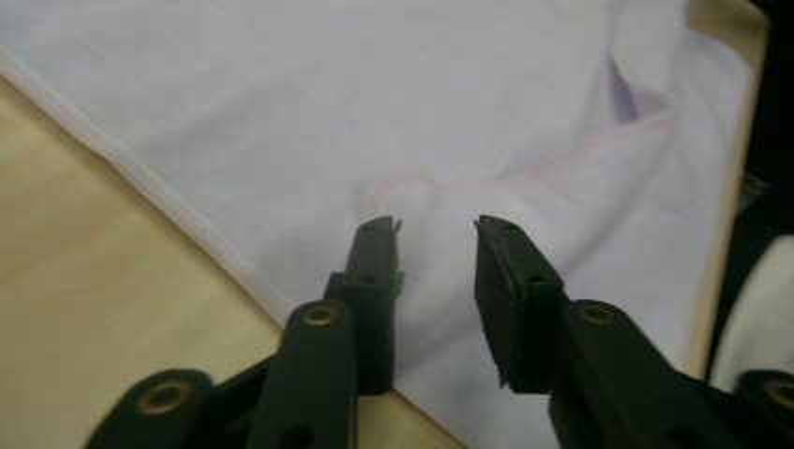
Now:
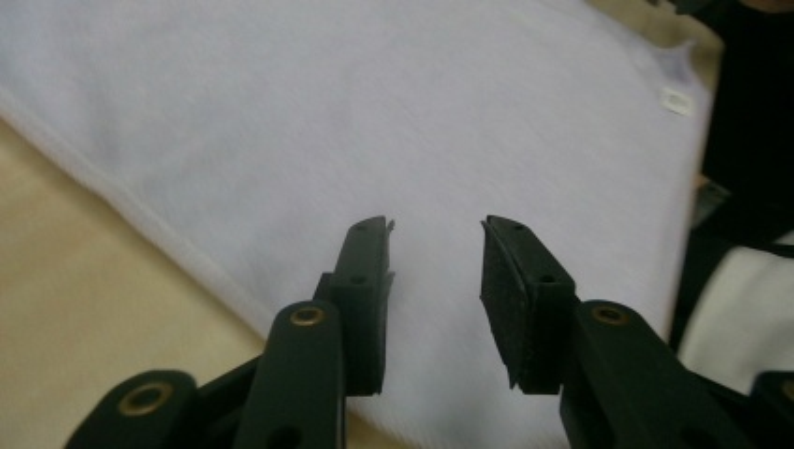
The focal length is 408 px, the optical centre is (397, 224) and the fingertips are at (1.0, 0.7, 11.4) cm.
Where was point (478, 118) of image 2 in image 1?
[499, 91]
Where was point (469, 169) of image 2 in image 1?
[490, 144]
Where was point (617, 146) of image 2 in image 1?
[650, 125]
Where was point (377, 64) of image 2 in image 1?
[393, 36]
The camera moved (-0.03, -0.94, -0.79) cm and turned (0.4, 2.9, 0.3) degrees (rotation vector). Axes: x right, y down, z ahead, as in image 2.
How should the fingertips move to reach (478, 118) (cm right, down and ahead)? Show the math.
Match in image 1: (499, 91)
Lens distortion: small
With the camera's turn undone = (499, 91) rotated by (-0.4, -2.9, -0.3) degrees = (476, 95)
Parallax in y = 95 − 118 = -23 px
Pixels from centre = 95 − 224 = -129 px
Depth = (focal length × move down − pixels from centre × move ahead) ÷ parallax = (408 × (-0.94) − (-129) × (-0.79)) ÷ (-23) = (-383.52 − 101.91) ÷ (-23) = -485.43 ÷ (-23) = 21.1 cm
Right of the camera = (x − centre x) × depth ÷ focal length = (478 − 397) × 21.1 ÷ 408 = 4.2 cm
Down from the camera = (y − centre y) × depth ÷ focal length = (118 − 224) × 21.1 ÷ 408 = -5.5 cm
Offset = (right, down, depth) − fingertips = (4.2, -5.5, 21.1) − (1.0, 0.7, 11.4) = (3.2, -6.2, 9.7) cm
Is that point where the fingertips would close? no
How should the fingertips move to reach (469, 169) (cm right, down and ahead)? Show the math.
Match in image 1: (490, 144)
Lens distortion: small
With the camera's turn undone = (490, 144) rotated by (-0.4, -2.9, -0.3) degrees = (468, 147)
Parallax in y = 147 − 169 = -22 px
Pixels from centre = 147 − 224 = -77 px
Depth = (focal length × move down − pixels from centre × move ahead) ÷ parallax = (408 × (-0.94) − (-77) × (-0.79)) ÷ (-22) = (-383.52 − 60.83) ÷ (-22) = -444.35 ÷ (-22) = 20.2 cm
Right of the camera = (x − centre x) × depth ÷ focal length = (469 − 397) × 20.2 ÷ 408 = 3.6 cm
Down from the camera = (y − centre y) × depth ÷ focal length = (169 − 224) × 20.2 ÷ 408 = -2.7 cm
Offset = (right, down, depth) − fingertips = (3.6, -2.7, 20.2) − (1.0, 0.7, 11.4) = (2.6, -3.4, 8.8) cm
Is that point where the fingertips would close? no
